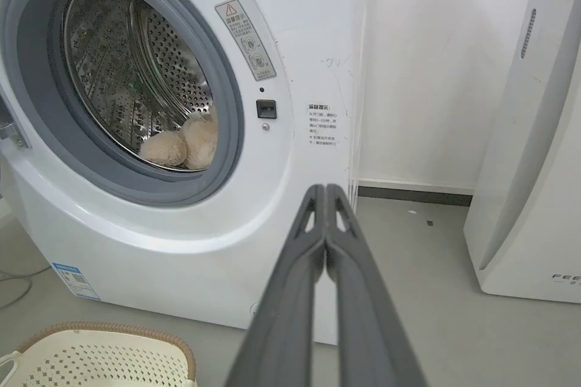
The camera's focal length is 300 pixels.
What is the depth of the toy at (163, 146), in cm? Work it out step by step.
Actual size: about 7.9 cm
Edge pixels: (142, 143), (187, 151)
Size in the image = sqrt((187 - 142)^2 + (151 - 143)^2) = 46 px
Distance = focal length * actual size / size in the image = 300 * 7.9 / 46 = 51.5 cm
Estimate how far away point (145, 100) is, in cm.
65.5
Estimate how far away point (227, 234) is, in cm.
46.6
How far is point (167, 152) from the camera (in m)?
0.54
